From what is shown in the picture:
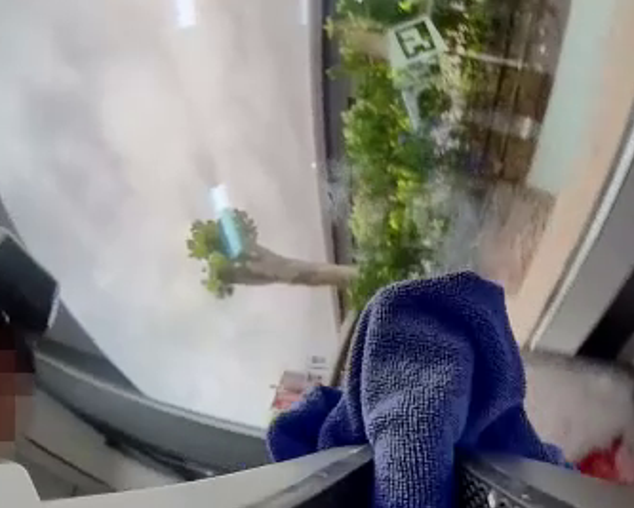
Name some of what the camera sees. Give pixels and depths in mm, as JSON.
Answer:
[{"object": "blue cloth", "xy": [427, 392], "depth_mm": 80}]

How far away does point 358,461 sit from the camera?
0.248 feet

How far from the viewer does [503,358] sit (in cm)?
8.2

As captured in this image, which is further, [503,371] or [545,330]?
[545,330]

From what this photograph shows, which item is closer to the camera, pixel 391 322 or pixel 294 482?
pixel 294 482

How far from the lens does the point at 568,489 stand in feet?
0.126

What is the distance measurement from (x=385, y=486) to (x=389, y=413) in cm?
2.3

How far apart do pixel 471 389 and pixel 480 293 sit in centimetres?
3.5

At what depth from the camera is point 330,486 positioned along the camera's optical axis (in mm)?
64

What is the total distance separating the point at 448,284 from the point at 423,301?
11 millimetres

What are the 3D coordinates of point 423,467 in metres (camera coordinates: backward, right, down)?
(-0.066, 0.028, 0.063)

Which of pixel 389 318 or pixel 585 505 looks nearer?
pixel 585 505

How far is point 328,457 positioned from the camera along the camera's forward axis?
8.1 cm

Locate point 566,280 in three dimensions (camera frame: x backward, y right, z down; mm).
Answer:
(-218, 247, 18)

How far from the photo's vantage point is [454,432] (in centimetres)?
7.2

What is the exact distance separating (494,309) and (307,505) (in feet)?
0.291

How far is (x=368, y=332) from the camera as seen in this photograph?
0.097m

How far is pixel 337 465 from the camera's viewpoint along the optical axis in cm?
7.4
